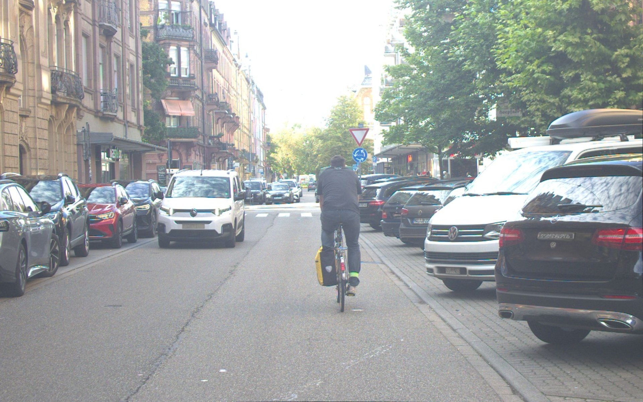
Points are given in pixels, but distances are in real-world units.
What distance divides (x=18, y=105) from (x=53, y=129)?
4337mm

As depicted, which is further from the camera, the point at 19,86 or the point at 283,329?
the point at 19,86

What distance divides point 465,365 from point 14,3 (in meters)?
24.9

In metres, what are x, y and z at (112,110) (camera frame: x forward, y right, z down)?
(47.75, -8.63, -3.58)

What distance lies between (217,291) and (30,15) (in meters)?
19.2

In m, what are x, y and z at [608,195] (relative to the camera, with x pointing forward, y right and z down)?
(8.84, 2.23, -0.01)

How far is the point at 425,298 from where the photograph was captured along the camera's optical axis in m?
15.3

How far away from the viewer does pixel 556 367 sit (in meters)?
9.19

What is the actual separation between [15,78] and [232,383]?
2251cm

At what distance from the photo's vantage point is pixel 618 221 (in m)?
8.67

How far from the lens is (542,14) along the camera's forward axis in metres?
33.0

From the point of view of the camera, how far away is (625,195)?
8.77 meters

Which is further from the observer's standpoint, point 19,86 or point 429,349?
point 19,86

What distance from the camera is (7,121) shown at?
3127 cm

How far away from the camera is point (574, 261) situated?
8.93 metres

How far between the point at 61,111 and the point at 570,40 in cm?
1630

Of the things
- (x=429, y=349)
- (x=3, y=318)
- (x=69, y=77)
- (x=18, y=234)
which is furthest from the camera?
(x=69, y=77)

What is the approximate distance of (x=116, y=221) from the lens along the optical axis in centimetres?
2592

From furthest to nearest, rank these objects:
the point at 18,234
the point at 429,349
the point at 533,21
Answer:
the point at 533,21 → the point at 18,234 → the point at 429,349

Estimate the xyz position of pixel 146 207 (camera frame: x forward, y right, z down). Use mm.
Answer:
(31152, -4705, 299)

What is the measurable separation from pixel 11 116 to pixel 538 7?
15118mm

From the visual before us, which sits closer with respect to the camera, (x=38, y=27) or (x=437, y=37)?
(x=38, y=27)

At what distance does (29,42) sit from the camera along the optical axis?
107 ft
